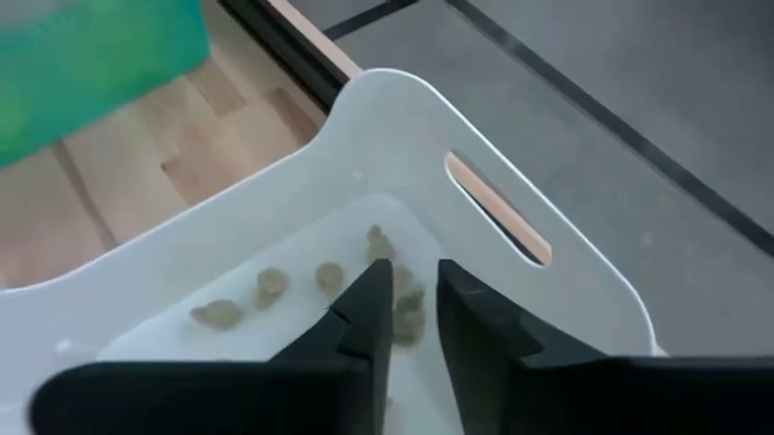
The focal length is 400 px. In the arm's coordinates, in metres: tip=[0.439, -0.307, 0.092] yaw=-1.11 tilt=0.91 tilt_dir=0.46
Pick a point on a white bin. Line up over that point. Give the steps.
White bin: pixel (393, 131)
Spot straight below the gripper: (406, 349)
Error right in the picture ≈ -0.006 m
Error up in the picture ≈ 0.077 m
Picture right, in the arm's axes = (cos(yaw), sin(yaw)) = (cos(-1.11), sin(-1.11)) = (0.445, -0.896)
Picture up, in the arm's axes = (-sin(yaw), cos(yaw)) = (0.896, 0.445)
Move = error right × picture right + error up × picture up = -0.006 × (0.445, -0.896) + 0.077 × (0.896, 0.445) = (0.066, 0.040) m
New position = tip + move = (0.439, -0.307) + (0.066, 0.040) = (0.505, -0.267) m
Length of the move = √(0.066² + 0.040²) = 0.077 m
Lined up to begin with (within 0.02 m)? 0.077 ≥ 0.02, so no
